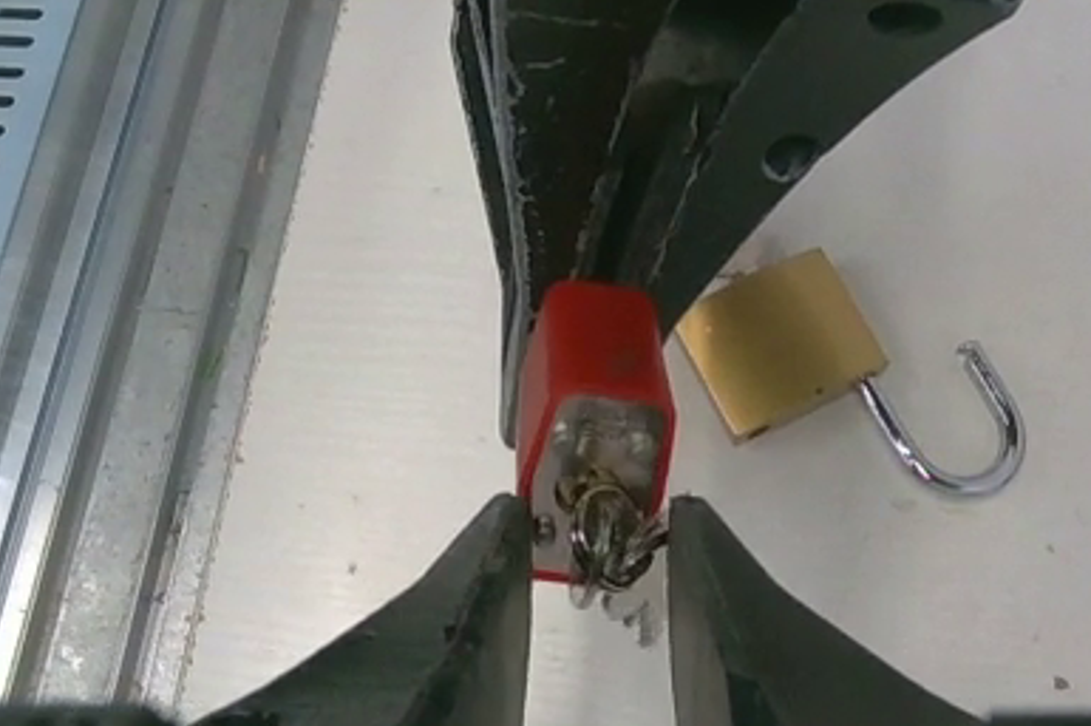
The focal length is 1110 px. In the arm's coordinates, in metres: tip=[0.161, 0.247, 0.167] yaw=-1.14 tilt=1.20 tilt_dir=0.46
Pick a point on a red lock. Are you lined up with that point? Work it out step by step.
Red lock: pixel (596, 409)
Spot straight below the gripper: (599, 521)
Offset right in the image ~ 0.000 m
Offset up in the image ~ 0.012 m
Image right, in the arm's axes = (cos(yaw), sin(yaw)) = (cos(-1.14), sin(-1.14)) = (0.418, -0.909)
Image up, in the arm's axes = (-sin(yaw), cos(yaw)) = (0.909, 0.418)
Move = offset right * image right + offset up * image up = 0.000 * (0.418, -0.909) + 0.012 * (0.909, 0.418) = (0.011, 0.005) m
Goal = tip + move = (0.161, 0.247) + (0.011, 0.005) = (0.172, 0.252) m
Length of the move = sqrt(0.011**2 + 0.005**2) = 0.012 m
Lined up (within 0.02 m)? 0.012 < 0.02, so yes
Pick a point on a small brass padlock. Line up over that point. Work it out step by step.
Small brass padlock: pixel (780, 341)
Spot straight below the gripper: (599, 521)
Offset right in the image ~ 0.039 m
Offset up in the image ~ 0.078 m
Image right, in the arm's axes = (cos(yaw), sin(yaw)) = (cos(-1.14), sin(-1.14)) = (0.418, -0.909)
Image up, in the arm's axes = (-sin(yaw), cos(yaw)) = (0.909, 0.418)
Move = offset right * image right + offset up * image up = 0.039 * (0.418, -0.909) + 0.078 * (0.909, 0.418) = (0.087, -0.003) m
Goal = tip + move = (0.161, 0.247) + (0.087, -0.003) = (0.248, 0.244) m
Length of the move = sqrt(0.087**2 + (-0.003)**2) = 0.087 m
Lined up before the move (within 0.02 m)? 0.087 >= 0.02, so no
